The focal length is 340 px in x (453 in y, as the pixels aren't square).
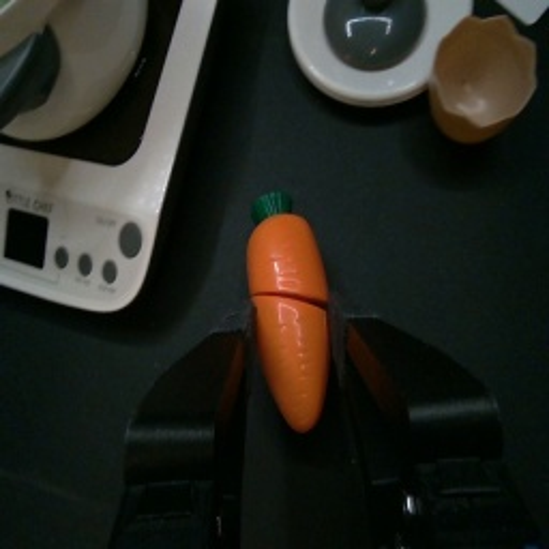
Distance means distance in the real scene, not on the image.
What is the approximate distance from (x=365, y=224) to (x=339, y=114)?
0.050 metres

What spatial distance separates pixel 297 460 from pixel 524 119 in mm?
168

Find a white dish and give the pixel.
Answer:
[376,43]

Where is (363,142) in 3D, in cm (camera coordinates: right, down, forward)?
(4.7, -5.3, 18.1)

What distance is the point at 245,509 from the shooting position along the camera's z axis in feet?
0.503

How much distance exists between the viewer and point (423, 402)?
7.3 cm

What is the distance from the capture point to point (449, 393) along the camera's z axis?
7.5cm

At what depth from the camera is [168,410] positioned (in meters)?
0.075

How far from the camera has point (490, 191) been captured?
16.3 cm

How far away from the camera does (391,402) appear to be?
81 millimetres

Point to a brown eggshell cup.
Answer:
[483, 78]

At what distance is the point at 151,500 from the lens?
0.226 ft

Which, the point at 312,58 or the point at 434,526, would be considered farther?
the point at 312,58

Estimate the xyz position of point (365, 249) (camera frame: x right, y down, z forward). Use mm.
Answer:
(45, -9, 169)

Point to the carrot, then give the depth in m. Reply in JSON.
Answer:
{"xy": [290, 318], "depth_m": 0.131}

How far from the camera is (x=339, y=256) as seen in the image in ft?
0.560

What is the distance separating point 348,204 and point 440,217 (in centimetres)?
4.5

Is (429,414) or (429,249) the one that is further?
(429,249)

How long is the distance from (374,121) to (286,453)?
13.6 cm

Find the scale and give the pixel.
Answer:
(65, 215)

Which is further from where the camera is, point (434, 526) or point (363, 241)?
point (363, 241)
